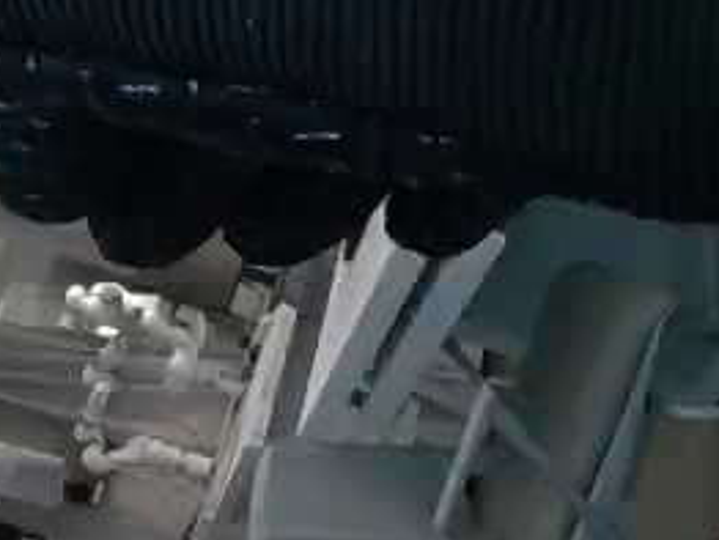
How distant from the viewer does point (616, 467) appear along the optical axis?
1460 mm

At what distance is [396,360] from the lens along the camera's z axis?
1710 mm

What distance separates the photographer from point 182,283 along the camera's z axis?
4189 millimetres

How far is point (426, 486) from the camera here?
164.8 centimetres

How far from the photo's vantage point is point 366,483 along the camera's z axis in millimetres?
1675
